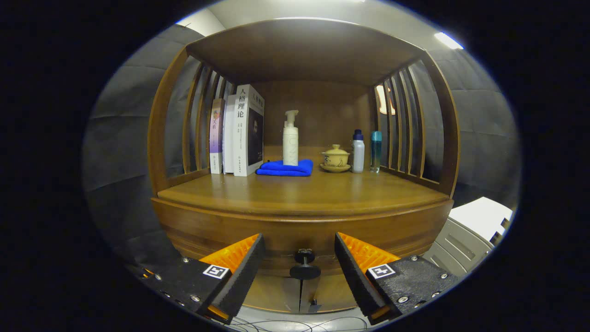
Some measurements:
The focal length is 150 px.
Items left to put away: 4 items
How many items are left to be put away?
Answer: There are 4 items left to be put away.
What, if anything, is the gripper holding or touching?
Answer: Nothing; its jaws are open and empty
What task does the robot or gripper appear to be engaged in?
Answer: The gripper appears to be approaching a cabinet, possibly to handle it or the items on its shelf.
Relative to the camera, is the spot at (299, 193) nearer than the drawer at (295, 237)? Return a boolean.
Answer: False
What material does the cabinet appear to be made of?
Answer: Brown wood
